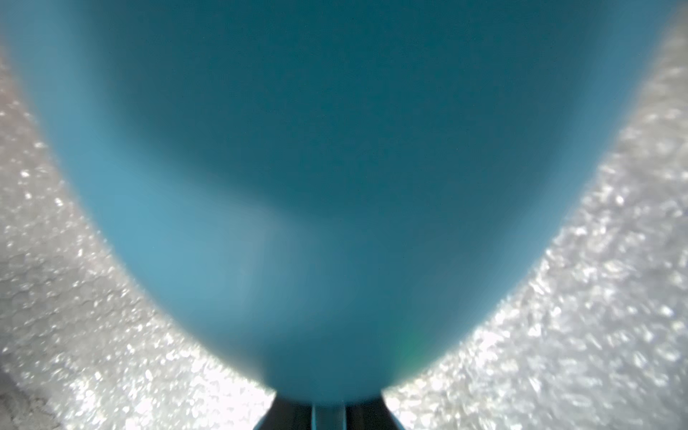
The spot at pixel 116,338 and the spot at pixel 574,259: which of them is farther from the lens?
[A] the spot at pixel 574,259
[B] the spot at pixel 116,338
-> [B]
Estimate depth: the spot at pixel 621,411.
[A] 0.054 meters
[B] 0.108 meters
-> [B]
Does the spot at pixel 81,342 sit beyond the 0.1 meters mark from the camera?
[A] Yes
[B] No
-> [A]
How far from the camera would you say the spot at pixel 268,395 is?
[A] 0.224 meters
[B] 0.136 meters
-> [B]
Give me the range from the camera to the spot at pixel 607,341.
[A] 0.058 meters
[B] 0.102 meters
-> [B]
